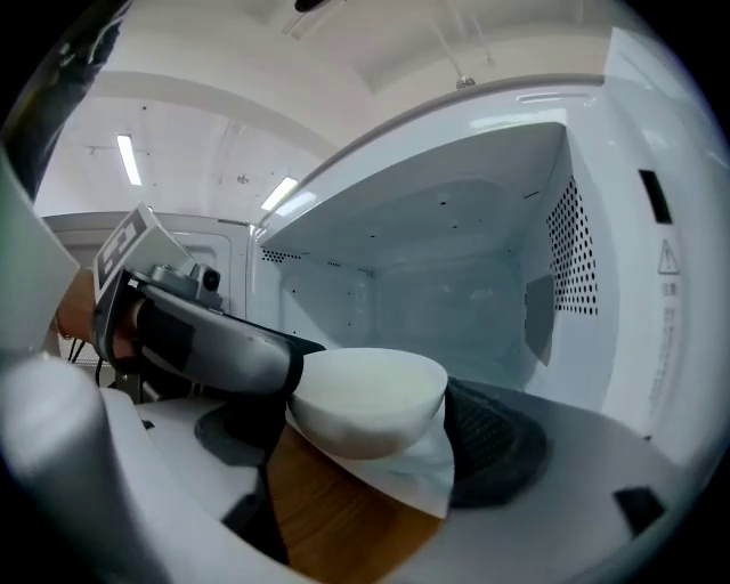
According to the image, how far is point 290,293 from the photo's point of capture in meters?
0.244

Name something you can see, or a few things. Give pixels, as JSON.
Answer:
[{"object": "bowl", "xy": [366, 399]}]

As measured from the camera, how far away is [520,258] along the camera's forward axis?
0.642 feet

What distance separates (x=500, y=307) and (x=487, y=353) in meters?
0.080

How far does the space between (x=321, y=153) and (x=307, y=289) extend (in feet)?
4.980

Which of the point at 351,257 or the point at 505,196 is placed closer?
the point at 505,196

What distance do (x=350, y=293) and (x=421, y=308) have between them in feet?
0.479

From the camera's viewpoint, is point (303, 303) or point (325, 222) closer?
point (325, 222)

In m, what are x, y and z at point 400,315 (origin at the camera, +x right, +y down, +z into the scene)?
(0.078, 0.044, 0.362)

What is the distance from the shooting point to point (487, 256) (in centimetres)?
24.7

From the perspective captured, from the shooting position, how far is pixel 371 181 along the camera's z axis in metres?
0.096

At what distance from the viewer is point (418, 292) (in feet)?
1.105

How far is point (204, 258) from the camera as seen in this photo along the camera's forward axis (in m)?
0.156

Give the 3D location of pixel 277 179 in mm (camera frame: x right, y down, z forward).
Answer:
(-1817, -2419, 3011)

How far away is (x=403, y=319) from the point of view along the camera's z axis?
35.8 centimetres

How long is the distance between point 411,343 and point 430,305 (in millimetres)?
91

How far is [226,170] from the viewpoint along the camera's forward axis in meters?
2.392

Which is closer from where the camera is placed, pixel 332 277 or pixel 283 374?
pixel 283 374
